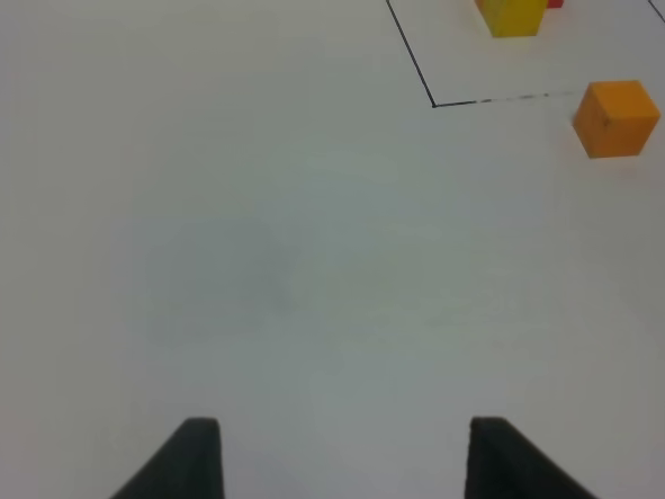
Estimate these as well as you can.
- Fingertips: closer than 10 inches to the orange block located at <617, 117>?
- no
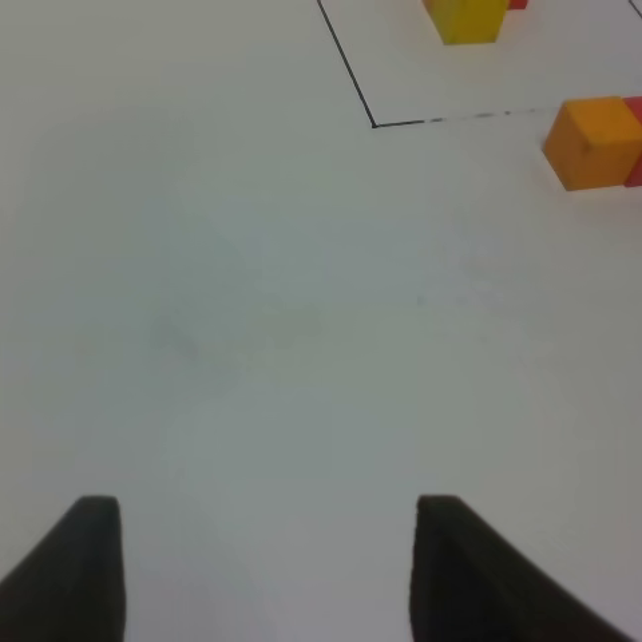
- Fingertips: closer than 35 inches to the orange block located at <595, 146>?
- yes
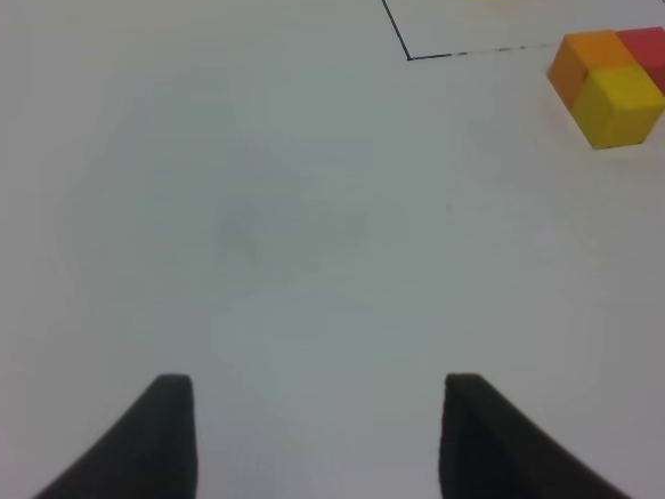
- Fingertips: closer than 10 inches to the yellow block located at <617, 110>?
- no
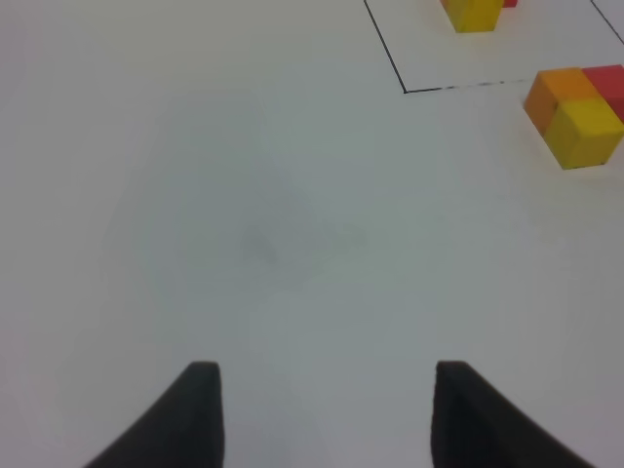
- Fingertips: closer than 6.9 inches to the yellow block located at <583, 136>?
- no
